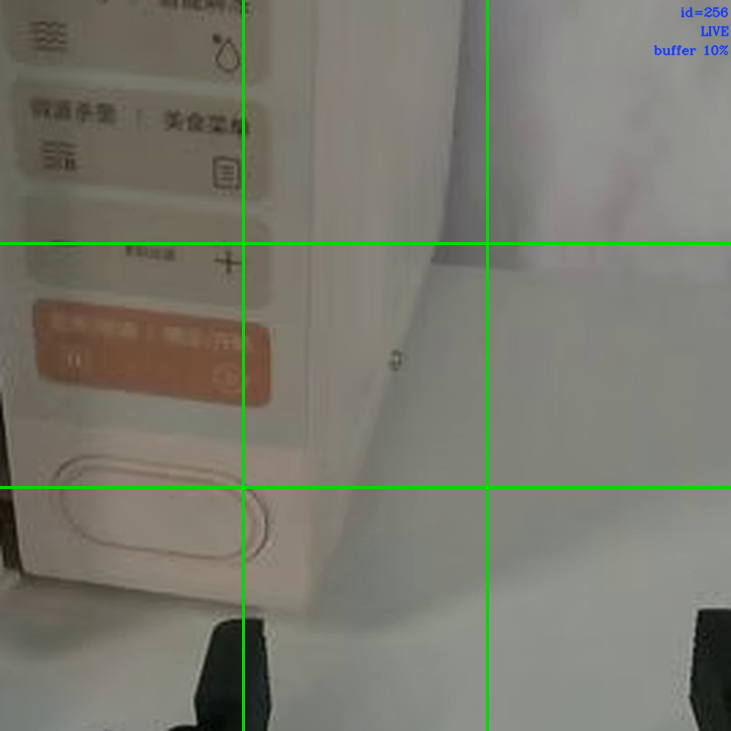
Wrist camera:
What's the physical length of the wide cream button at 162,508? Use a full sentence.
End to end, the wide cream button at 162,508 spans about 55 millimeters.

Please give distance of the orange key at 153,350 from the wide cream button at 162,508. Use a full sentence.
The orange key at 153,350 and the wide cream button at 162,508 sit about 47 millimeters from each other.

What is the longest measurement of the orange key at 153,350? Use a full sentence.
In the real world, the longest dimension of the orange key at 153,350 is about 58 millimeters.

